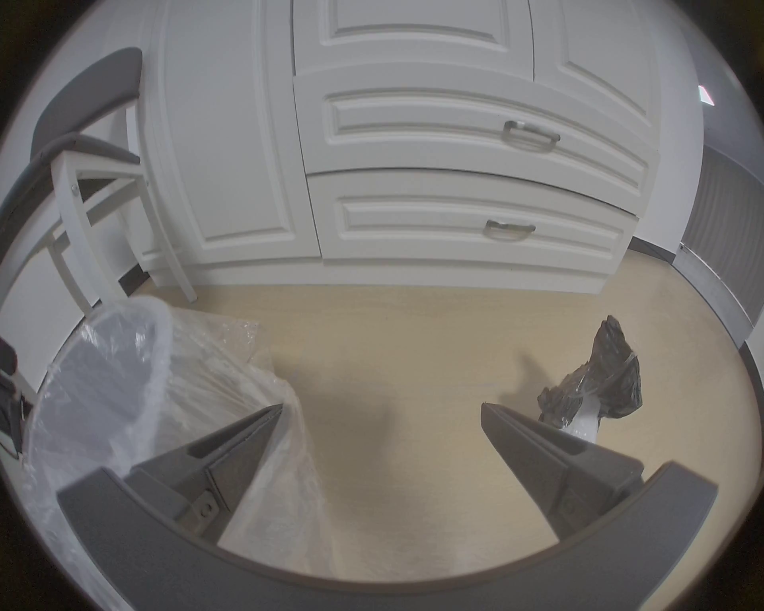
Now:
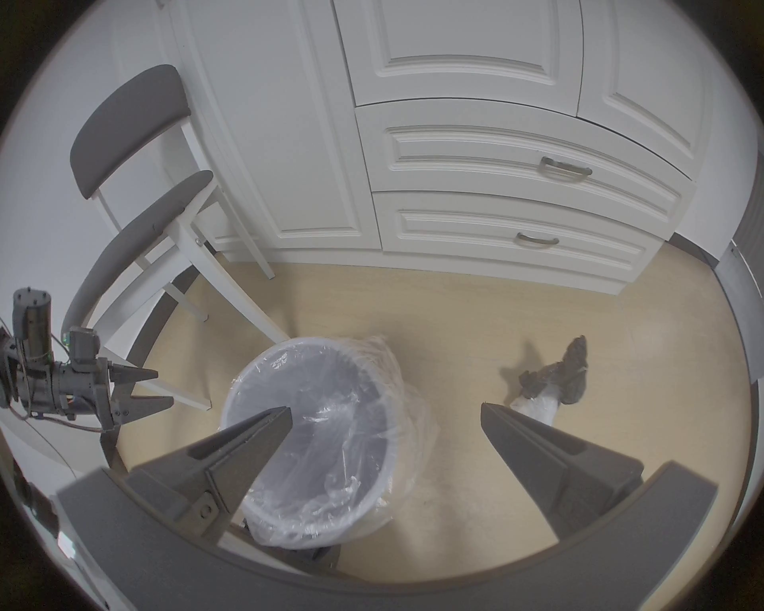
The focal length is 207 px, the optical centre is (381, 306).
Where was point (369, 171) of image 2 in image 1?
[304, 147]
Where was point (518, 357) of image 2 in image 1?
[517, 376]
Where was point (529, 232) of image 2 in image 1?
[499, 218]
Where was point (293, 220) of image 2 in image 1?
[217, 223]
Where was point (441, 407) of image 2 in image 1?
[418, 470]
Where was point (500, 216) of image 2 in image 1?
[464, 200]
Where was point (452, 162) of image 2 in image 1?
[402, 131]
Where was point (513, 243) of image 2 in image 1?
[482, 236]
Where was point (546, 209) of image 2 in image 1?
[517, 187]
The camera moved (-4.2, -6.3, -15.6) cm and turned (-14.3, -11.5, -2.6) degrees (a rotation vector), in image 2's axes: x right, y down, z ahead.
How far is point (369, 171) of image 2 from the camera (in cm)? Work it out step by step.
Match in image 1: (304, 147)
Lens distortion: too large to triangulate
Depth by eye ~ 39.2 cm
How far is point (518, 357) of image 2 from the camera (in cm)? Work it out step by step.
Match in image 1: (517, 376)
Lens distortion: too large to triangulate
Depth by eye ~ 42.7 cm
